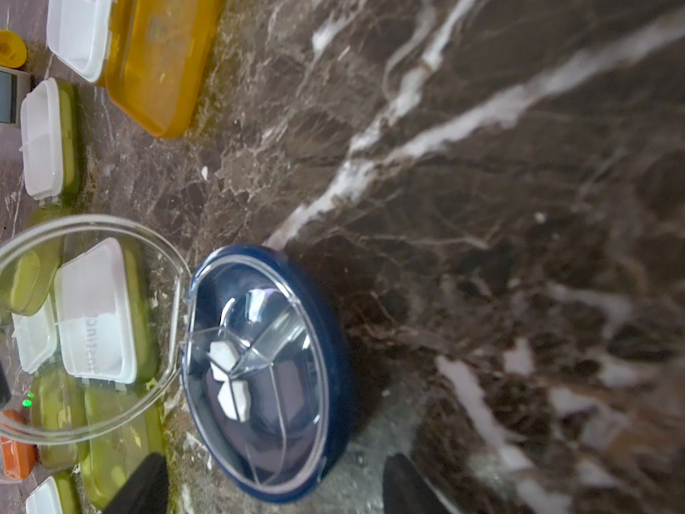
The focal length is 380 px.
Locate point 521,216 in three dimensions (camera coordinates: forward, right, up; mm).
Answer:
(90, 37, 8)

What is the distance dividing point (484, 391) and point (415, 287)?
0.027 m

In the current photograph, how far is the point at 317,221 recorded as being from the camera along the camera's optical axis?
118mm

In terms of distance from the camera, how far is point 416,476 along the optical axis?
0.088 metres

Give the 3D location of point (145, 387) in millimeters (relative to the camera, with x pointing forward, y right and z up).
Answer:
(181, -102, -63)

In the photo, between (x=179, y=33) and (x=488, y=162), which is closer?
(x=488, y=162)

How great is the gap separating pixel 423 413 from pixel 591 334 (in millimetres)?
41

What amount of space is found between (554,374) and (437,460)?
1.39 inches

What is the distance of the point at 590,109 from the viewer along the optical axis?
0.083 metres

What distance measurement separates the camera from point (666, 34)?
0.252ft

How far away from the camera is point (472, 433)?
0.322 feet

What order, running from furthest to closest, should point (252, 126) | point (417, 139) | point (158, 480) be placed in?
point (252, 126), point (417, 139), point (158, 480)

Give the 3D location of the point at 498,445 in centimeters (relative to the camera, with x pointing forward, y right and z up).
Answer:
(9.5, 3.4, -4.0)

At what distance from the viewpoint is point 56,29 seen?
7.22 inches

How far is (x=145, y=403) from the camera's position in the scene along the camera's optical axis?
0.183m

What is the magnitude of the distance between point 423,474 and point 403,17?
0.110m

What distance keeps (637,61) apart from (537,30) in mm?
18

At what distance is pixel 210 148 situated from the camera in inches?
5.69

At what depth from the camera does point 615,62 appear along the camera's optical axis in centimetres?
8.0

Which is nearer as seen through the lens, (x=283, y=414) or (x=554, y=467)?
(x=554, y=467)

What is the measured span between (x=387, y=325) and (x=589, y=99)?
6.2 cm

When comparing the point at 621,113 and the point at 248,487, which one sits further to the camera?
the point at 248,487

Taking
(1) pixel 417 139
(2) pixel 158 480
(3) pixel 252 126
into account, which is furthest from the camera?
(3) pixel 252 126
